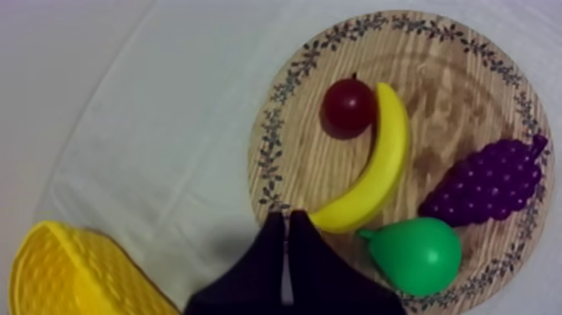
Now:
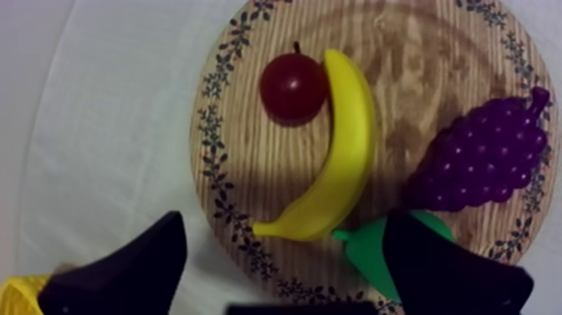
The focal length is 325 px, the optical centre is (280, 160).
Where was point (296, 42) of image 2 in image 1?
[354, 73]
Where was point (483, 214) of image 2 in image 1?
[484, 234]
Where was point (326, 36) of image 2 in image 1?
[378, 72]
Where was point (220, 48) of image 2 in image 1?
[292, 64]
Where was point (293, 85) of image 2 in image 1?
[351, 103]
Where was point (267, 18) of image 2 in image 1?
[334, 49]
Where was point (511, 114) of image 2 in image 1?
[515, 151]
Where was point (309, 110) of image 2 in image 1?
[358, 126]
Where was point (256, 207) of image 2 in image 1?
[298, 200]
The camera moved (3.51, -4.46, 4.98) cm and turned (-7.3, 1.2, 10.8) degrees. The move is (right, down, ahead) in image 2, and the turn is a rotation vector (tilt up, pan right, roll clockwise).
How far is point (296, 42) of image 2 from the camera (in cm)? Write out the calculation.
Match in image 1: (354, 73)
Lens distortion: too large to triangulate
Depth ≈ 26.0 cm
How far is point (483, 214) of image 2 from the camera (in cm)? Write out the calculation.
Match in image 1: (484, 234)
Lens distortion: too large to triangulate
Depth ≈ 23.1 cm
